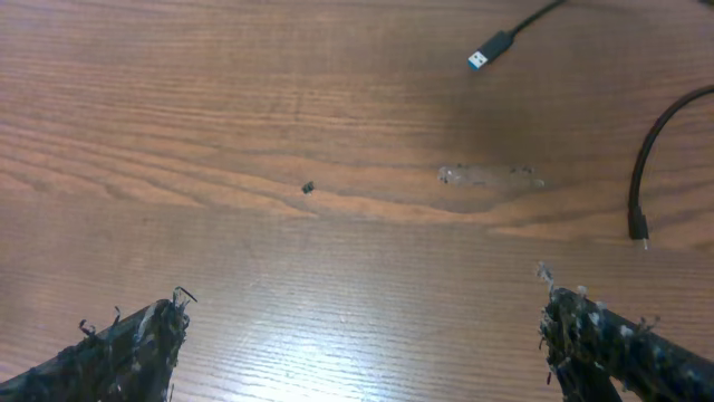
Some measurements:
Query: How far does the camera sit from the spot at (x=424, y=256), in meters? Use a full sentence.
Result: The camera is separated from the spot at (x=424, y=256) by 0.290 m.
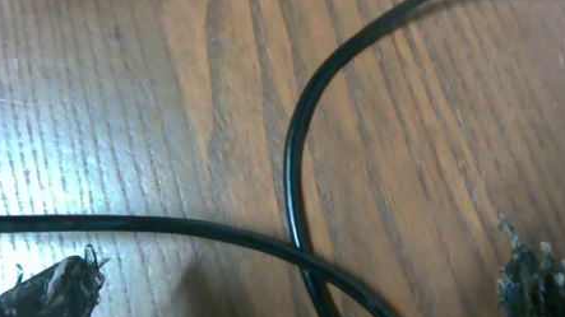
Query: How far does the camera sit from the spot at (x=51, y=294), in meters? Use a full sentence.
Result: The camera is separated from the spot at (x=51, y=294) by 0.080 m.
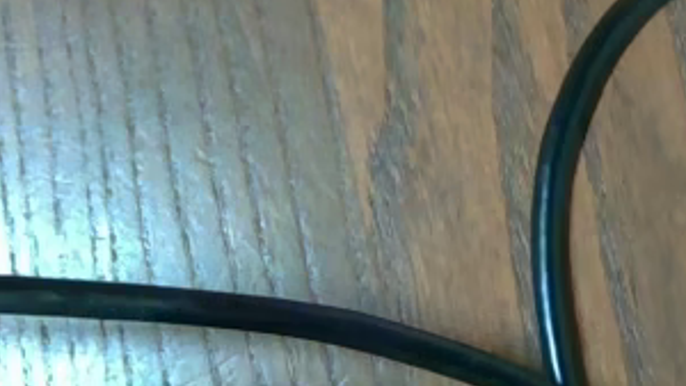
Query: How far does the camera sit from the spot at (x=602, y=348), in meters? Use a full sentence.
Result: The camera is separated from the spot at (x=602, y=348) by 0.105 m.
